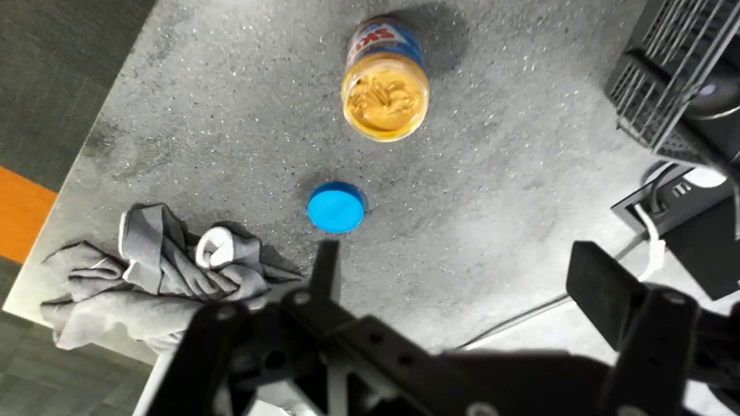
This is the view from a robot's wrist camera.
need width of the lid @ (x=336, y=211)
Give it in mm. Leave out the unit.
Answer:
76
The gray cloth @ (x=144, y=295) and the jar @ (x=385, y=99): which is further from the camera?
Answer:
gray cloth
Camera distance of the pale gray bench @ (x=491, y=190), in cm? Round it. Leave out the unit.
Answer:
55
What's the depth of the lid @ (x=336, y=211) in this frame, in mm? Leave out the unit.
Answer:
547
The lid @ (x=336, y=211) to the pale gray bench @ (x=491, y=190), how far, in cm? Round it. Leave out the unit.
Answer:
20
